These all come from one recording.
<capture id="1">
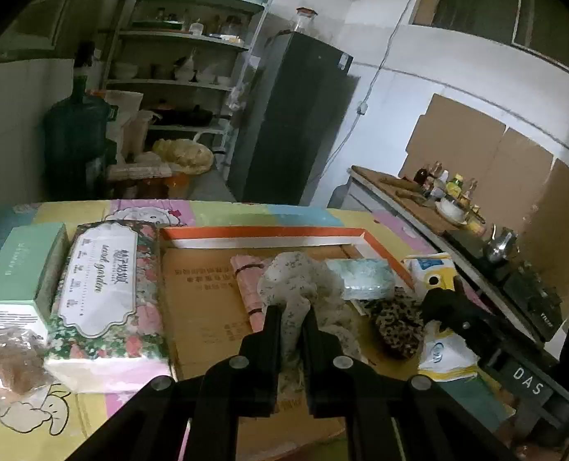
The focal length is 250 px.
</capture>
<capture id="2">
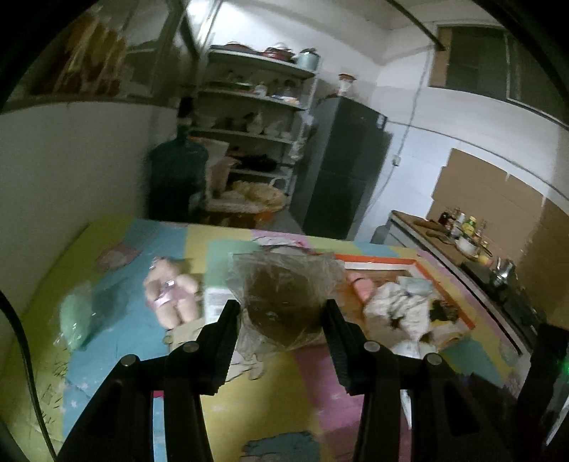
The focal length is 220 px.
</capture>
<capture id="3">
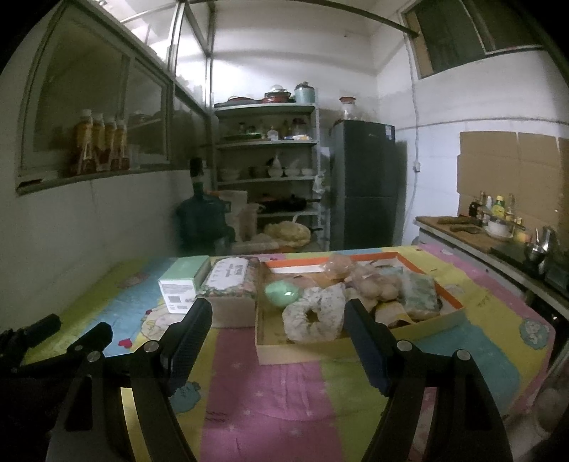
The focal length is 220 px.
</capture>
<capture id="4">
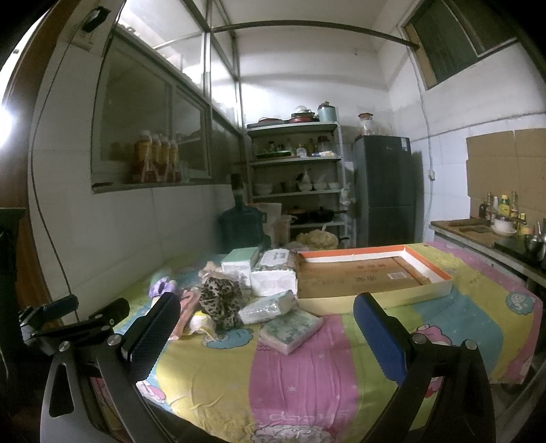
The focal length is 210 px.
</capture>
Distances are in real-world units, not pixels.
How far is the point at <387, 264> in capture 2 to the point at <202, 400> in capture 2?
420 millimeters
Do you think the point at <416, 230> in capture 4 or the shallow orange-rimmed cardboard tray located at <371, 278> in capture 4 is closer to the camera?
the shallow orange-rimmed cardboard tray located at <371, 278> in capture 4
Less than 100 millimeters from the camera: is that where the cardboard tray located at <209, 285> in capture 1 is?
nope
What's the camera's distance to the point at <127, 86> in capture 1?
1357 millimeters
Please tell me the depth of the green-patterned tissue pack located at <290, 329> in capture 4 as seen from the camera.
253 millimeters
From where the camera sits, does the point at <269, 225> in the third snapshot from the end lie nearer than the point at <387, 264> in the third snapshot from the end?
nope
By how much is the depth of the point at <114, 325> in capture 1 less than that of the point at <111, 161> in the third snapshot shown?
372 millimeters
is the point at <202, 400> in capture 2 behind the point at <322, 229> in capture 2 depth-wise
nope
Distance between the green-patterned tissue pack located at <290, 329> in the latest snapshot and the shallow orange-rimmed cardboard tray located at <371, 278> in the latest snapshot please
243 millimeters
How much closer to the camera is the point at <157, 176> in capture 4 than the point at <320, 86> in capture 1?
1069 millimeters
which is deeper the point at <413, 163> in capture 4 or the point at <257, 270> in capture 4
the point at <413, 163> in capture 4
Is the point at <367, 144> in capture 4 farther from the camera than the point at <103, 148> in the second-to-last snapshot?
yep
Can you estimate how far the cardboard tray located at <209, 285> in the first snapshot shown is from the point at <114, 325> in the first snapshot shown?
125 millimeters
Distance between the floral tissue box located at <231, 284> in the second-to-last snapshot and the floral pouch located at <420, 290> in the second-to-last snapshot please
272 millimeters
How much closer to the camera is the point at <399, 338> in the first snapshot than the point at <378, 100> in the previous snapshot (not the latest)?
1871 millimeters
